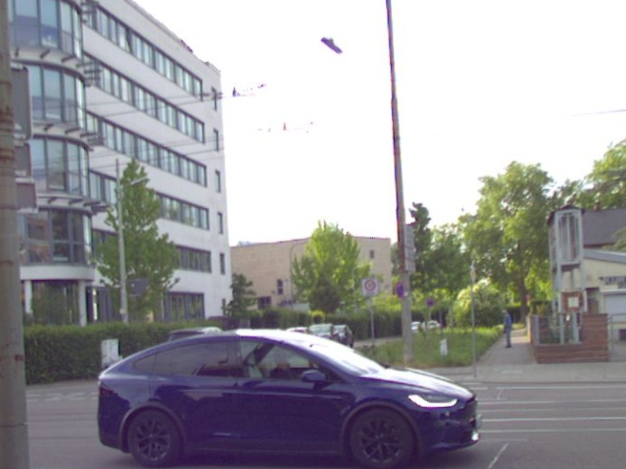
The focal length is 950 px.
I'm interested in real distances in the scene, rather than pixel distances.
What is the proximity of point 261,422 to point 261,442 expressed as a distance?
0.26 meters

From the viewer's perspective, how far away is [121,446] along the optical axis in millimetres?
11890

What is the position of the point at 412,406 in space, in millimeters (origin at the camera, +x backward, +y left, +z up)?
(-11375, -1161, -1990)

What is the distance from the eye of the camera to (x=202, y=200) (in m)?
69.5

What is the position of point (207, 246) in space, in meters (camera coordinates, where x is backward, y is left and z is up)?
(-69.94, 7.81, -0.91)

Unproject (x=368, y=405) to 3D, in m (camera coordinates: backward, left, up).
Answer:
(-11.08, -0.63, -1.93)

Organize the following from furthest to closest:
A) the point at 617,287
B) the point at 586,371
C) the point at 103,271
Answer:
the point at 617,287 → the point at 103,271 → the point at 586,371

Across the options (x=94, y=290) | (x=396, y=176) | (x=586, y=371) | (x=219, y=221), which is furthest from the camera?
(x=219, y=221)

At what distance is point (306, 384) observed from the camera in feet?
37.5

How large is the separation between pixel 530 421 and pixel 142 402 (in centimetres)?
642

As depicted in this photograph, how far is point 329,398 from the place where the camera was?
36.7 ft

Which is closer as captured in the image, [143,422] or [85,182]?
[143,422]

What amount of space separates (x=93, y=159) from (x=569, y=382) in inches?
1304

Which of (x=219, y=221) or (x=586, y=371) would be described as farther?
(x=219, y=221)

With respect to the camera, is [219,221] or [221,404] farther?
[219,221]

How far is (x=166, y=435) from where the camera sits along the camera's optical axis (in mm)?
11818

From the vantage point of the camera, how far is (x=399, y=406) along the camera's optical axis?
11.2 m

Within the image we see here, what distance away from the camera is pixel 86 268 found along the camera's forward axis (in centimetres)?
4251

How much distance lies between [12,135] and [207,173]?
205 ft

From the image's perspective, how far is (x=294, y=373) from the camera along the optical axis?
37.6 ft

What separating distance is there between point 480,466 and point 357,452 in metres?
1.44

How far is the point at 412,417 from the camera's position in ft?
36.7

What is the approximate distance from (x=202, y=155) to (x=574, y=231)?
4220 cm
